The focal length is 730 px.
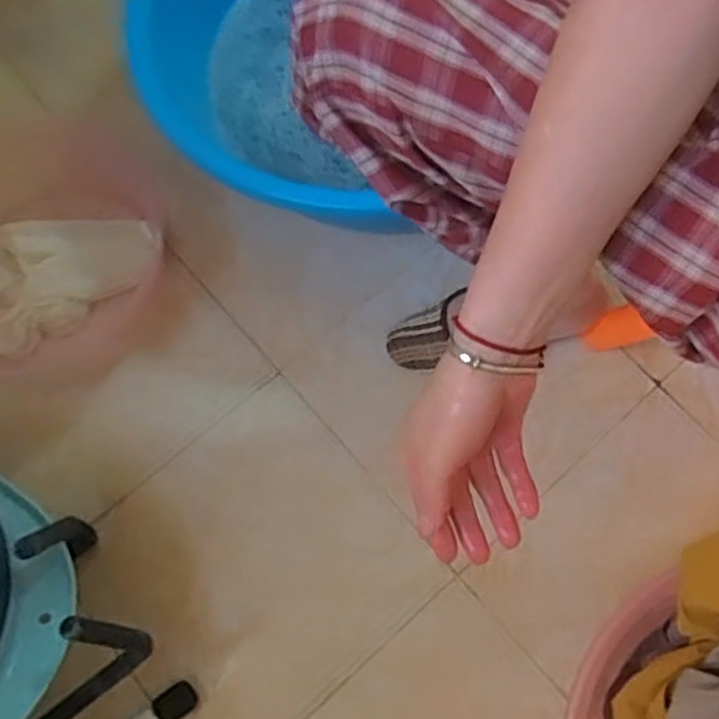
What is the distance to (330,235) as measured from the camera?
89.6 centimetres

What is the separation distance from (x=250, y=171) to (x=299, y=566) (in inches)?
15.78

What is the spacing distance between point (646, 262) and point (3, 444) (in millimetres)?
720

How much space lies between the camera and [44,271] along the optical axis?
2.922ft

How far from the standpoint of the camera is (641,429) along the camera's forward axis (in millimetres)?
756

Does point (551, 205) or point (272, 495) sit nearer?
point (551, 205)

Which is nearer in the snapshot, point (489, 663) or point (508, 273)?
point (508, 273)

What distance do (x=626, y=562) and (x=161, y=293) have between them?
591 millimetres

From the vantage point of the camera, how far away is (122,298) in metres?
0.886

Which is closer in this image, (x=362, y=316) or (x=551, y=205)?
(x=551, y=205)

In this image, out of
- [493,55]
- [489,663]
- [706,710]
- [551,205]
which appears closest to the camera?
[551,205]

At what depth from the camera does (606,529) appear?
73.2 cm

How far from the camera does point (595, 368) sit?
77.5 cm

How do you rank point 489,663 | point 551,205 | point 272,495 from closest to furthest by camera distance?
1. point 551,205
2. point 489,663
3. point 272,495

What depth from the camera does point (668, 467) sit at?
0.739 meters

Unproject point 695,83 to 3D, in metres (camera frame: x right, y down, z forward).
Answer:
(0.152, -0.125, 0.310)

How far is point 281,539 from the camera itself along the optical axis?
801 millimetres

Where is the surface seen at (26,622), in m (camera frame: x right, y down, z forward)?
(-0.259, 0.212, 0.647)

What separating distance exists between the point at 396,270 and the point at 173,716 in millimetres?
512

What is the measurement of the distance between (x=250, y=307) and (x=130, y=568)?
0.304 meters

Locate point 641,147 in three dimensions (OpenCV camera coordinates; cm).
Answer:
(13.1, -9.9, 32.3)

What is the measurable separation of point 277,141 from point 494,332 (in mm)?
564

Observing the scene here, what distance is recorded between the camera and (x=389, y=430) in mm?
809
